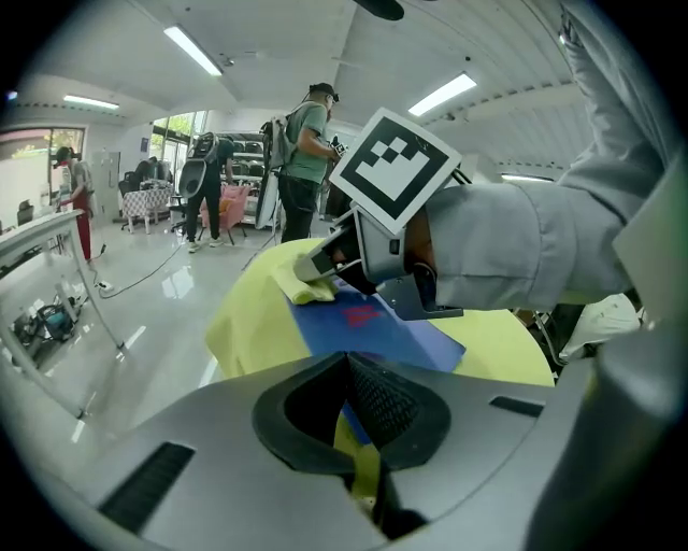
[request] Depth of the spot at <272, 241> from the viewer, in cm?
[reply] Approx. 261.8 cm
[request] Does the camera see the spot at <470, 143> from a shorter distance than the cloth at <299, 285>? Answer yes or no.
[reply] No
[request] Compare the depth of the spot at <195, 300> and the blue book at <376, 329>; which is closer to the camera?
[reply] The blue book at <376, 329>
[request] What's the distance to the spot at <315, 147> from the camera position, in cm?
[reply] Approx. 92.5 cm
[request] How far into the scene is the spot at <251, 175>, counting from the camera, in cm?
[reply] Approx. 266.4 cm
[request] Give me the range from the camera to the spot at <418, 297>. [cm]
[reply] Approx. 14.1 cm
